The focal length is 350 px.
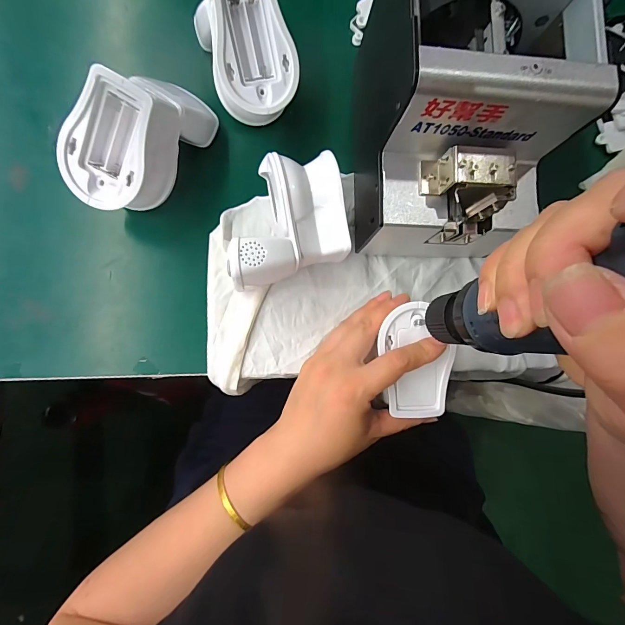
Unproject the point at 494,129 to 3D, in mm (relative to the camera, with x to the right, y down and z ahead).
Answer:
(120, -120, 231)

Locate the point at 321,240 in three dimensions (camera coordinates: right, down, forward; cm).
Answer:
(0.7, -5.8, 28.0)

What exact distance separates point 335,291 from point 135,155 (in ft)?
0.620

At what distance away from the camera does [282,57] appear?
27.5 cm

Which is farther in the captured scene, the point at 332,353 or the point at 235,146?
the point at 235,146

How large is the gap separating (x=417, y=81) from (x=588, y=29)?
5.04 inches

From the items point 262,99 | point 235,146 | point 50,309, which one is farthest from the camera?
point 50,309

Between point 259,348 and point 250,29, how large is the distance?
25.4cm

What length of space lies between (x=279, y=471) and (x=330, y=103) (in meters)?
0.337

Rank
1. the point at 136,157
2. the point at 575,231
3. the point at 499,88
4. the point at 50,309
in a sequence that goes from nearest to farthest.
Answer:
the point at 575,231
the point at 499,88
the point at 136,157
the point at 50,309

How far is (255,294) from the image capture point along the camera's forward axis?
0.309m

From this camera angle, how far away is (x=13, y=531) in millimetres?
569

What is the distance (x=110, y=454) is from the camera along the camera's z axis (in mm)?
737

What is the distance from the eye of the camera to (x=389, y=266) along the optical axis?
1.081 feet

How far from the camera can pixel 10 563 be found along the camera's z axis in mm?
569

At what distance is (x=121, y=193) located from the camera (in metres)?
0.258

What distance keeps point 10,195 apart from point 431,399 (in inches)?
17.51

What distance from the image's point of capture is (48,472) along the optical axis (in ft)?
2.027

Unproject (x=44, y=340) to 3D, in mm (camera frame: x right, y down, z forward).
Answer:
(-310, 32, 406)

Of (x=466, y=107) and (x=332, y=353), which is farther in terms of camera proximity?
(x=332, y=353)

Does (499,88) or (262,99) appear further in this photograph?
(262,99)

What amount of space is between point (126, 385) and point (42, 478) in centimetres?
20.4

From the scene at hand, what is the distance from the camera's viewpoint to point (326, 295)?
12.73 inches
